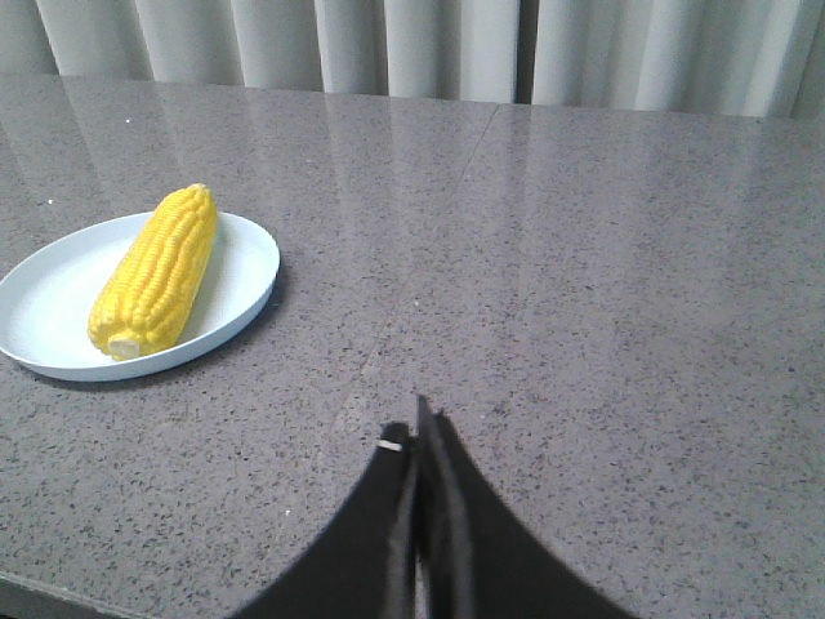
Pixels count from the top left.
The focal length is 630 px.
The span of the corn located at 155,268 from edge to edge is 53 mm.
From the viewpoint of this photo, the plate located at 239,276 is 451 mm away.
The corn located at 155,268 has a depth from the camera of 391 mm.
